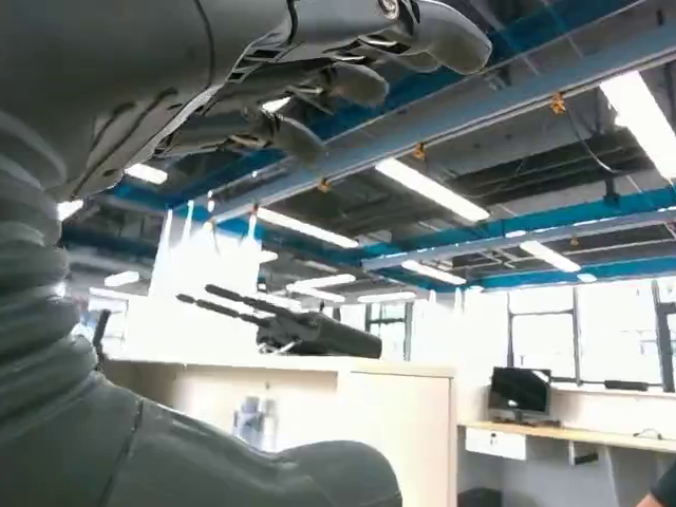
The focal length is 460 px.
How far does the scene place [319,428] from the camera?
711 millimetres

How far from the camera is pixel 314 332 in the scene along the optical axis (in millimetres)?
609

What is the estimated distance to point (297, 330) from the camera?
620 millimetres

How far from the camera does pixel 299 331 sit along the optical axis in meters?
0.62
